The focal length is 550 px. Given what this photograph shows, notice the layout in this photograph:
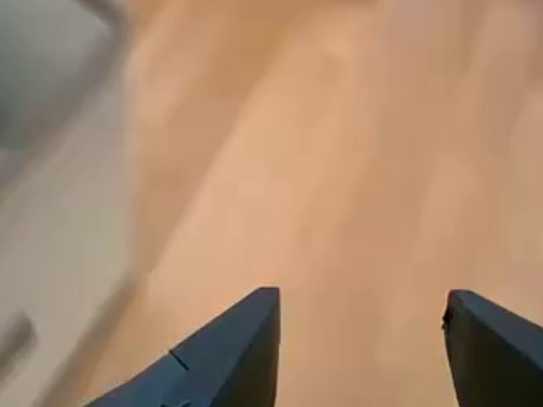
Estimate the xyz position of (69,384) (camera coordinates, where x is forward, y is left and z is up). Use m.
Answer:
(0.294, 0.108, -0.097)

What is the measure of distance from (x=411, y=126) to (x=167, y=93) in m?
0.182

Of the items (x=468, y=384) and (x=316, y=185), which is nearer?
(x=468, y=384)

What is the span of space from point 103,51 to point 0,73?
64mm

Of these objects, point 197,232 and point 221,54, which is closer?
point 197,232

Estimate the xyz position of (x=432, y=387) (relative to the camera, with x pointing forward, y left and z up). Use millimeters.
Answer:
(317, -96, -110)

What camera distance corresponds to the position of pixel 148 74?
39.8 centimetres

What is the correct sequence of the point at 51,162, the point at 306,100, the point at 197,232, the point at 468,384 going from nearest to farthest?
the point at 468,384, the point at 51,162, the point at 197,232, the point at 306,100

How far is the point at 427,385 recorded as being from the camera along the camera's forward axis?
1.041ft

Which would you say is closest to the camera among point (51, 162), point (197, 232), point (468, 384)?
point (468, 384)

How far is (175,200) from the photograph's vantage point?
0.353 metres

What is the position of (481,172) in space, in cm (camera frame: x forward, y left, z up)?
(40.2, -15.8, 2.3)

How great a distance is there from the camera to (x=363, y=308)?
335mm

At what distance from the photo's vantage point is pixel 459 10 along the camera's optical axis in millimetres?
487

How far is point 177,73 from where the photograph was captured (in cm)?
40.3

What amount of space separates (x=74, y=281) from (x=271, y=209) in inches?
6.26

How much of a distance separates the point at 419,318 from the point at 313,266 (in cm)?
7.4

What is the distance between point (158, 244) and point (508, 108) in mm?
300

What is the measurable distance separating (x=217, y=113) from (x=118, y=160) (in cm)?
19.6

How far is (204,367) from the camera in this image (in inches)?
2.80

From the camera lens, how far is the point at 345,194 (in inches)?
14.73

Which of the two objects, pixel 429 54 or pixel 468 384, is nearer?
pixel 468 384

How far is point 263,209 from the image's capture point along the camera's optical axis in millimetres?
360
